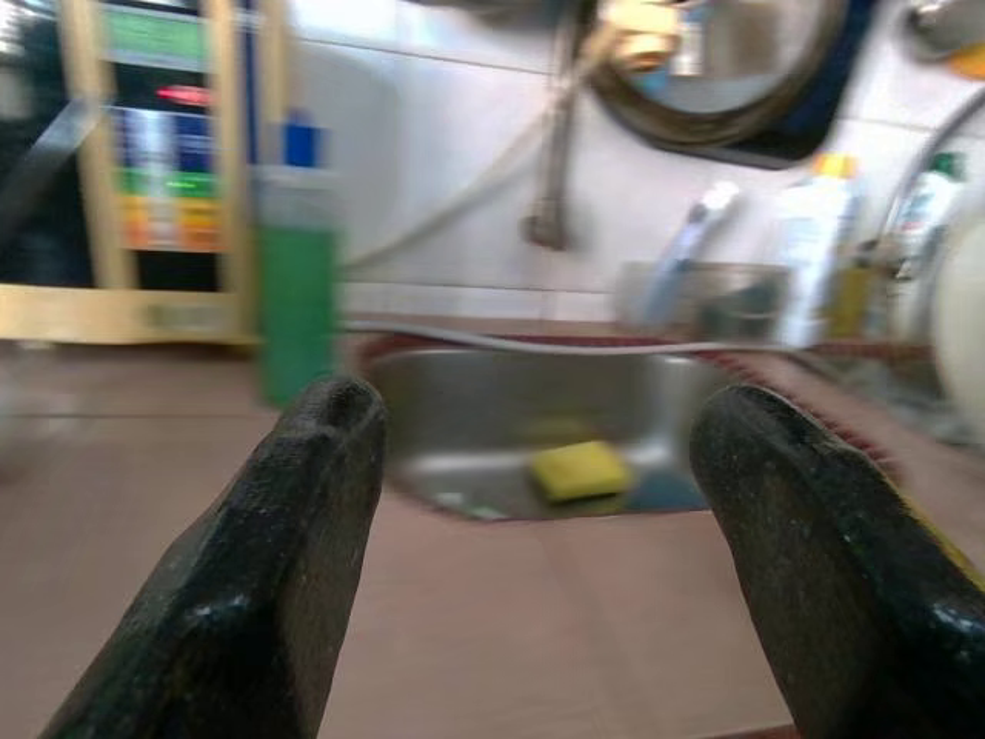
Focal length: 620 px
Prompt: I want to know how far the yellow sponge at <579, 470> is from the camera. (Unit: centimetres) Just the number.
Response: 68

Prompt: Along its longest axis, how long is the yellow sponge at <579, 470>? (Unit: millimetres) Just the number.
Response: 106

